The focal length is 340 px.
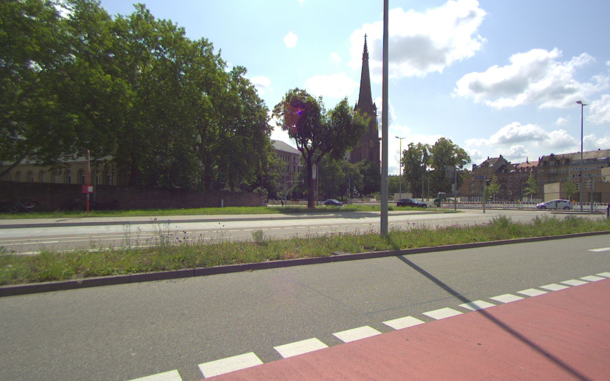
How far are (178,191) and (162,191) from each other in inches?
96.5

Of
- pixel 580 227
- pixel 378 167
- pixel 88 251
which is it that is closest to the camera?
pixel 88 251

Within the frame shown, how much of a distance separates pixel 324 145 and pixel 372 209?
8.10 m

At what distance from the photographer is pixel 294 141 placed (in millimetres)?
31876

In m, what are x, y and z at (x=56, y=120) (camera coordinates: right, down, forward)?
(-16.71, -4.55, 22.66)

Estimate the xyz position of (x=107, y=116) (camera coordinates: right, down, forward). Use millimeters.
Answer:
(-16157, -5818, 27626)

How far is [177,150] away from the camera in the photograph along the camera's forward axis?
1425 inches

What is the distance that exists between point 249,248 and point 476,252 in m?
5.71

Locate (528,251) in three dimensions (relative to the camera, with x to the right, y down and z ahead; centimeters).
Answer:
(586, 153, 910)

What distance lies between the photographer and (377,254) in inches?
313

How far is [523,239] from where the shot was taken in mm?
11188

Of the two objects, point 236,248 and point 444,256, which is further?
point 444,256

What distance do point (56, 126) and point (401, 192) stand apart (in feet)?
210

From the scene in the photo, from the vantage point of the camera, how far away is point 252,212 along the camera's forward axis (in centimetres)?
2280

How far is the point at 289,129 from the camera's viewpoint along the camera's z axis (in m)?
31.3

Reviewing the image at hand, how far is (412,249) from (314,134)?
74.6ft

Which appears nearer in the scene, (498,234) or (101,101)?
(498,234)

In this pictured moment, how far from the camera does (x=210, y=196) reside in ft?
145

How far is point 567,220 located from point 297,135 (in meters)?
22.6

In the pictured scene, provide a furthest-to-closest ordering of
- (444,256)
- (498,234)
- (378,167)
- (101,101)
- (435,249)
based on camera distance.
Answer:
(101,101), (498,234), (378,167), (435,249), (444,256)

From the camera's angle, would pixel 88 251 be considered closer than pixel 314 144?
Yes

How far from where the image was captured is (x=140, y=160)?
107ft

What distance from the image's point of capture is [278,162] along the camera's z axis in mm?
77065
